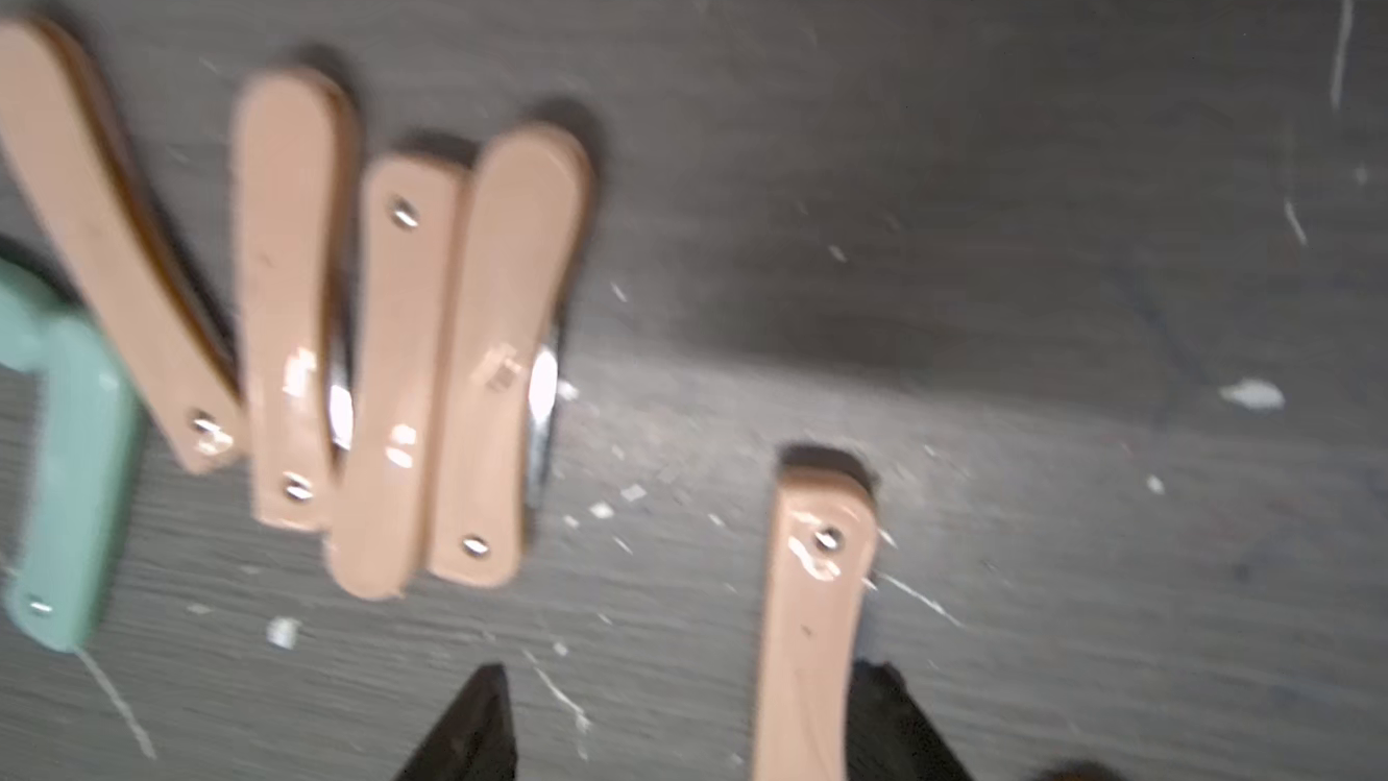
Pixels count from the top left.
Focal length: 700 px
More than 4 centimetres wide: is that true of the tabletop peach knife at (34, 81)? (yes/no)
no

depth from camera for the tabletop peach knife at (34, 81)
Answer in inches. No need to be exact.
6 inches

